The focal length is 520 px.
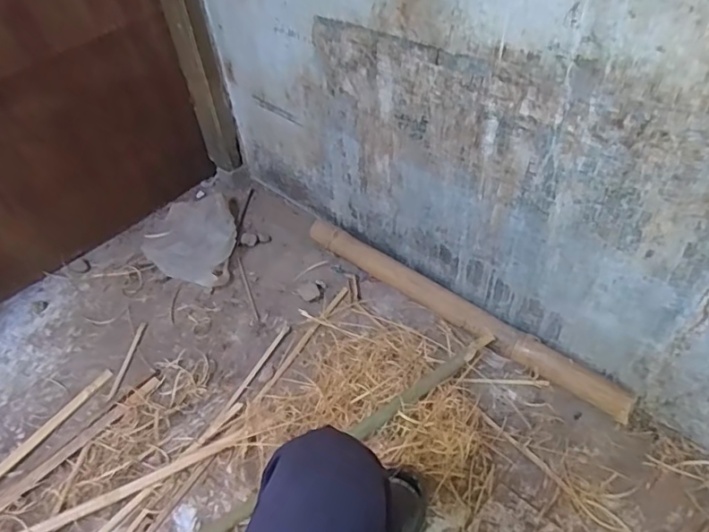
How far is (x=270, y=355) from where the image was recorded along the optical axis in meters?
1.215

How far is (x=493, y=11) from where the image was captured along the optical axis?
2.633 ft

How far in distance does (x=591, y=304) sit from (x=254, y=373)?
2.391 ft

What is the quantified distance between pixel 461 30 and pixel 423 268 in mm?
607

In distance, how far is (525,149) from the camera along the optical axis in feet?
2.951

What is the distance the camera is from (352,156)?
1259mm

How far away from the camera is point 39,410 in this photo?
1.190 meters

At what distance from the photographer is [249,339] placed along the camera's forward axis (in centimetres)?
125.5

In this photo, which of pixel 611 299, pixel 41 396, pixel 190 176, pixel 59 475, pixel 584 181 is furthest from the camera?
pixel 190 176

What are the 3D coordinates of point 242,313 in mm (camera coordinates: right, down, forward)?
(-286, 120, 1324)

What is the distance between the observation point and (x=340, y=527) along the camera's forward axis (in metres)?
0.426

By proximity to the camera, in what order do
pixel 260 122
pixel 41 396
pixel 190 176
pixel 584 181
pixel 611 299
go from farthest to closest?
pixel 190 176, pixel 260 122, pixel 41 396, pixel 611 299, pixel 584 181

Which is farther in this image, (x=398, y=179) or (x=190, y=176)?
(x=190, y=176)

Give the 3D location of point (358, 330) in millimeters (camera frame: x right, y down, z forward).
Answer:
(10, 156, 1260)

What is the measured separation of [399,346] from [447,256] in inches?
9.84

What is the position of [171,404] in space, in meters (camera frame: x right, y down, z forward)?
(-0.402, 0.304, 1.138)

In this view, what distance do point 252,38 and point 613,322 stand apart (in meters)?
1.035

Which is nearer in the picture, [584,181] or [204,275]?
[584,181]

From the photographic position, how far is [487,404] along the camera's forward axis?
107.8 cm

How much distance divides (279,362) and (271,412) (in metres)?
0.165

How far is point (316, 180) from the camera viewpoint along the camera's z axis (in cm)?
145.4

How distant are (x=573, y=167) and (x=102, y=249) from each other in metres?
1.343

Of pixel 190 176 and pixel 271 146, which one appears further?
pixel 190 176
